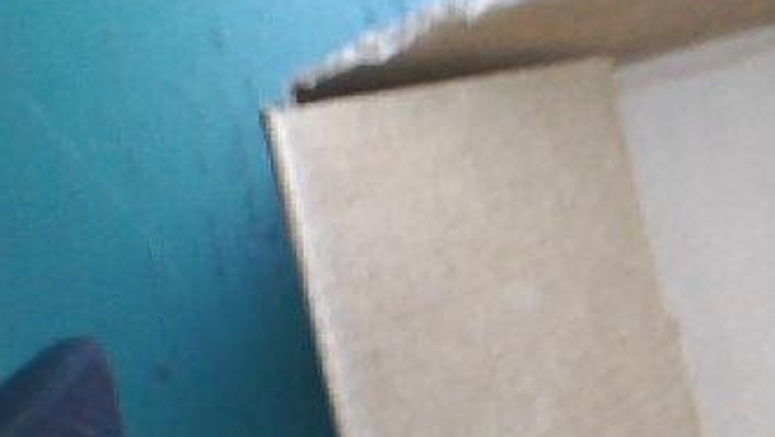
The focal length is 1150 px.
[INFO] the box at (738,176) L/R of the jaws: Right.
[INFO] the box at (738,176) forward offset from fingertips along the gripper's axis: 14 cm.
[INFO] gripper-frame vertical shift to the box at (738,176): Down 4 cm.
